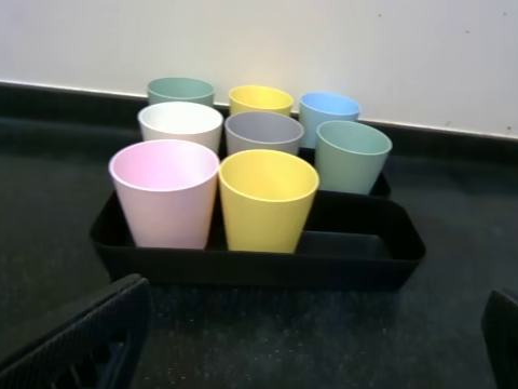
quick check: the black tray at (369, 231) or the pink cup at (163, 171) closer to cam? That would be the pink cup.
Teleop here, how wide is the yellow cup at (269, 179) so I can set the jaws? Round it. That'd be about 6 cm.
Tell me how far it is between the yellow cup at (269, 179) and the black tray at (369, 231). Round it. Roughly 12 cm.
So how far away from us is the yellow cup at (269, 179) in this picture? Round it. Around 30 cm.
